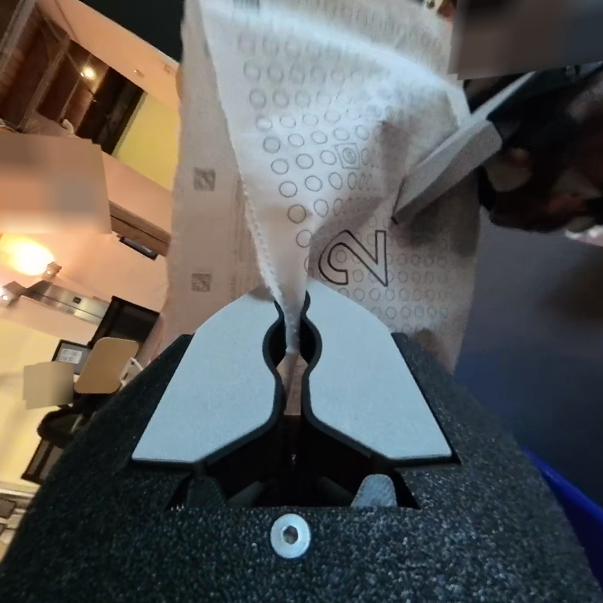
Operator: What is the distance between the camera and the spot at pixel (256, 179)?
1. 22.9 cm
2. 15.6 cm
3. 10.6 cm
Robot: 3
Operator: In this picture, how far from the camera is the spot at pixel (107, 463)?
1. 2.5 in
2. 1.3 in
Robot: 1
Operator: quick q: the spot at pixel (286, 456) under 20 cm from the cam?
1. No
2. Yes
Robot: 2
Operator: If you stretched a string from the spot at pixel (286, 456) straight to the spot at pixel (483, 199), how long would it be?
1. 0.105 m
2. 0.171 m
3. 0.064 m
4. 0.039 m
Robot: 2
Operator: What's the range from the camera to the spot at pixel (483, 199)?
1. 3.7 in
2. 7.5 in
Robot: 2
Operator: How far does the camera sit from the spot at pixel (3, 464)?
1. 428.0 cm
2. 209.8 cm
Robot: 1
